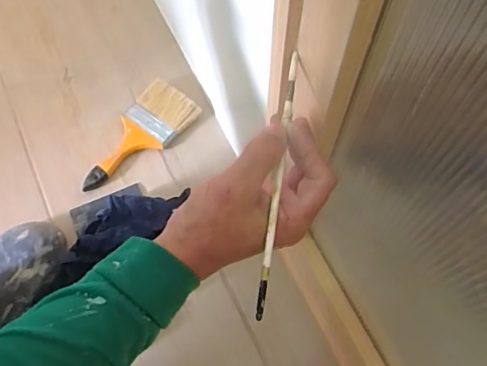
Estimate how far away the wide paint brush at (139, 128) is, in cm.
78.8
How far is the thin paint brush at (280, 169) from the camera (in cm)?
33.5
